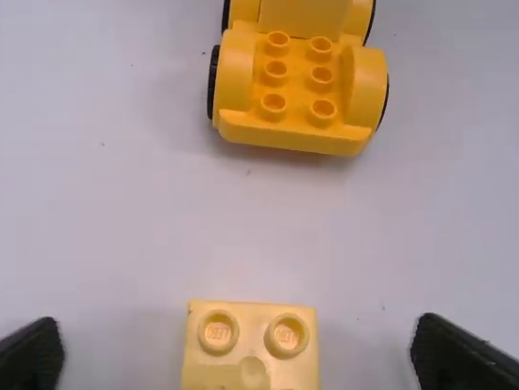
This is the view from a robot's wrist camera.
### How far would my fingertips travel in a straight line to get to the block at [250, 369]? Tell me briefly.
Something like 11 mm.

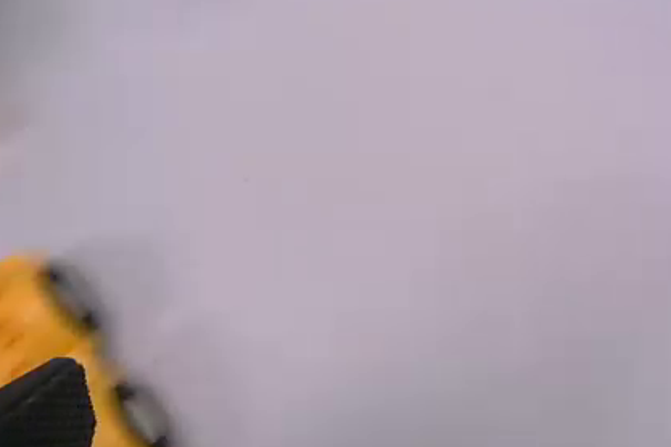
### How far would my fingertips travel in a straight line to get to the car? Tell me briefly.
Something like 149 mm.

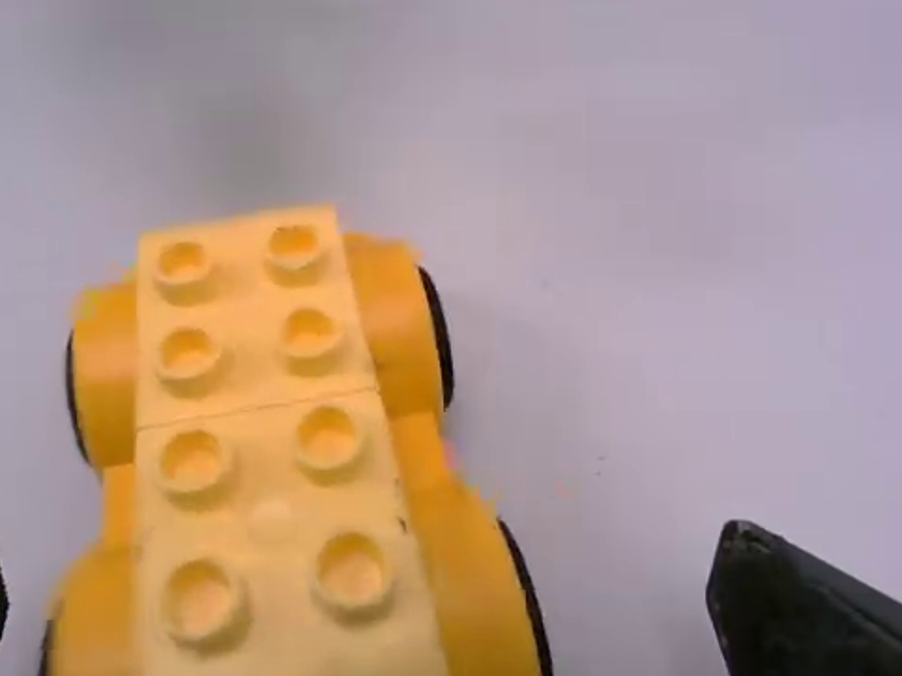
### How far would my fingertips travel in a straight line to get to the yellow studded plastic block at [285, 618]? Tell me briefly.
Something like 18 mm.

